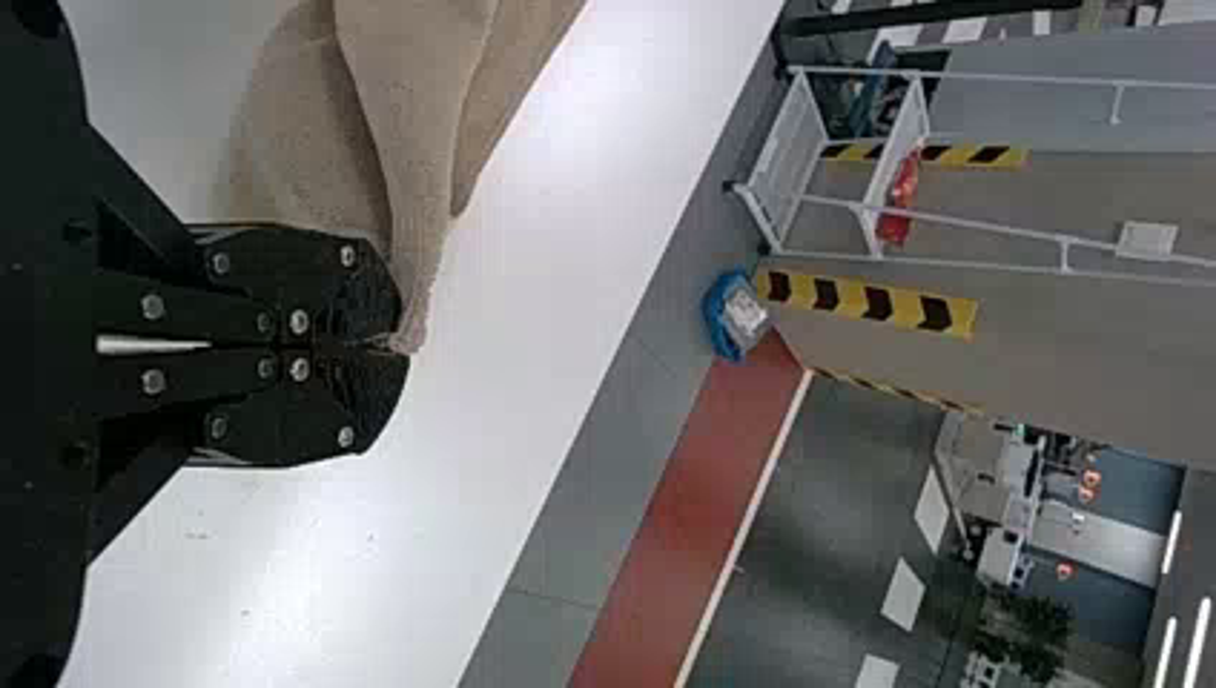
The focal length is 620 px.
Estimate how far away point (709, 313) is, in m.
2.21
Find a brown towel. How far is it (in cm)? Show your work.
Pixel: (391, 81)
Endpoints: (259, 66), (479, 170)
Span in pixels = √((479 − 259)² + (170 − 66)²) = 243 px
Actual span ≈ 14.2 cm
Distance = focal length × actual span / span in pixels = 620 × 14.2 / 243 = 36.2 cm
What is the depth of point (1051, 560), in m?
11.57
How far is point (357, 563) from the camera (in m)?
0.43
